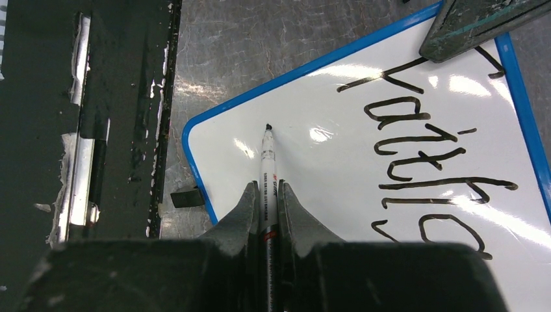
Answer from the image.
Measured in 3D, the distance from pixel (x=14, y=93) to the board at (x=305, y=162) is 22.3 centimeters.
Measured in 3D, the distance from the white marker at (x=268, y=162) to pixel (x=292, y=232) is 8.2 centimeters.
Measured in 3D, the distance from pixel (x=507, y=103) to pixel (x=462, y=147) is 2.9 centimeters.
Measured in 3D, the distance from pixel (x=158, y=176) to pixel (x=83, y=143) is 6.2 centimeters.
The photo places the white marker at (x=268, y=162) at a depth of 16.0 centimeters.
The distance between the lens and pixel (x=110, y=17) is 22.9 centimeters.
The photo places pixel (x=14, y=93) at a depth of 21.0 centimeters.
